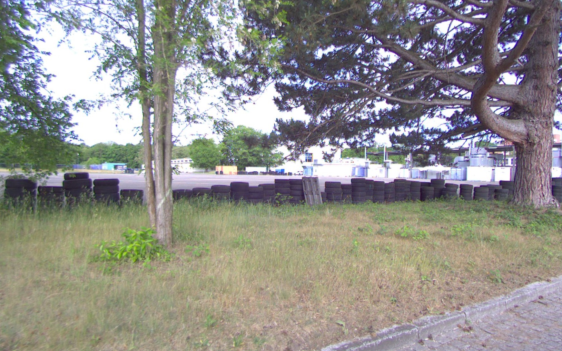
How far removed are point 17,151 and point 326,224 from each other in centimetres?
711

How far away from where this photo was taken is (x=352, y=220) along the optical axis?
7635mm

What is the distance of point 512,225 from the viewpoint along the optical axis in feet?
26.1

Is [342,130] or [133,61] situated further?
[342,130]

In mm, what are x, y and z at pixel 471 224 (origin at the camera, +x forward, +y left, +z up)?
(7542, -4192, -1029)

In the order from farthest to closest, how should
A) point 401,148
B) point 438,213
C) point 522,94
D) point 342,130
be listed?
point 401,148
point 342,130
point 522,94
point 438,213

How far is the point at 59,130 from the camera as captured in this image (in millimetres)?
7496

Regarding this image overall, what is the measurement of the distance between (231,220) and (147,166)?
2.43 meters

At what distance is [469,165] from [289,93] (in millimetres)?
72261

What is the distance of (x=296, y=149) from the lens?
10497 millimetres

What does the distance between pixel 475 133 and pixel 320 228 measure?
1019 centimetres

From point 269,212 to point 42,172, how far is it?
17.9 feet

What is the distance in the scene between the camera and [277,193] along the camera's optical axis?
12.3 metres

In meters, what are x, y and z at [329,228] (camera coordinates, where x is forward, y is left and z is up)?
(6.53, -0.92, -0.97)

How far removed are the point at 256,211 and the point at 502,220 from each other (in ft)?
20.7

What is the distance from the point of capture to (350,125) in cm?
1584

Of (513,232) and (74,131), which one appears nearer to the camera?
(513,232)

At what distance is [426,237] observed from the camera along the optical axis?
19.9 feet

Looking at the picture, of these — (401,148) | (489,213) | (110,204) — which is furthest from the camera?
(401,148)

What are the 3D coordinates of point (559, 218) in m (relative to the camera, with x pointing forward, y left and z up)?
(8.76, -7.09, -1.04)

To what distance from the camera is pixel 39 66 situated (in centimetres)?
711

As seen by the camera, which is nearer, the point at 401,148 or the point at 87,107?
the point at 87,107

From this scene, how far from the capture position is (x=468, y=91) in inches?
354
